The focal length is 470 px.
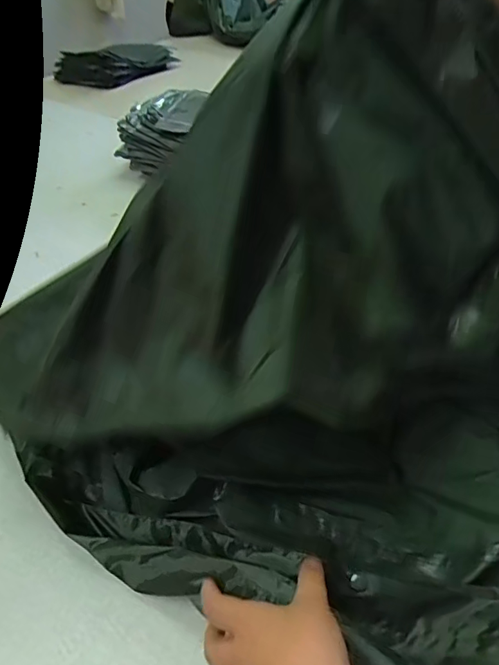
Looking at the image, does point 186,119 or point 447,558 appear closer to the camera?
point 447,558

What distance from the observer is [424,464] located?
48.5 centimetres

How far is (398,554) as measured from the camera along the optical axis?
1.450 feet

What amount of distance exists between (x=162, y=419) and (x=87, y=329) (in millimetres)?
112

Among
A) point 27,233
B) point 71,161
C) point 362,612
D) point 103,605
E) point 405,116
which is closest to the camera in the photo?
point 405,116

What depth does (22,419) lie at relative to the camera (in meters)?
0.46

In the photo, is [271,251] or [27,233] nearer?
[271,251]

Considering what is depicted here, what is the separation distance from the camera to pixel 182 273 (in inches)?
15.20

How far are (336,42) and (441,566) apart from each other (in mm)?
430

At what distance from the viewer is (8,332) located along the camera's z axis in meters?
0.58

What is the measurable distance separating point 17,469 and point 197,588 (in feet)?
0.90

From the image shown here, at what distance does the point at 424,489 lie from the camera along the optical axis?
18.43 inches

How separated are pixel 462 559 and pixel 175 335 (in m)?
0.32

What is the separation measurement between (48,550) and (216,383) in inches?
10.94

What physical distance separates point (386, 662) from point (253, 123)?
39.6cm

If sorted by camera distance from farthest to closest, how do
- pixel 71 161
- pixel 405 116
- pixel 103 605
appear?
1. pixel 71 161
2. pixel 103 605
3. pixel 405 116

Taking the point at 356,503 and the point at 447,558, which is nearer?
the point at 447,558

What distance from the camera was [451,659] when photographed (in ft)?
1.12

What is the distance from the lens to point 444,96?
31.5cm

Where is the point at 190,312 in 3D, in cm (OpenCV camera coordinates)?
(-5.0, -1.6, 39.0)

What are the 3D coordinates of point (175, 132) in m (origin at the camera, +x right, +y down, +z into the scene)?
(-0.155, -0.421, 0.982)

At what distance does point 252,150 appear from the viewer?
1.160 ft

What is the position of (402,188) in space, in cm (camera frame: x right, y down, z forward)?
(10.8, -10.1, 32.8)
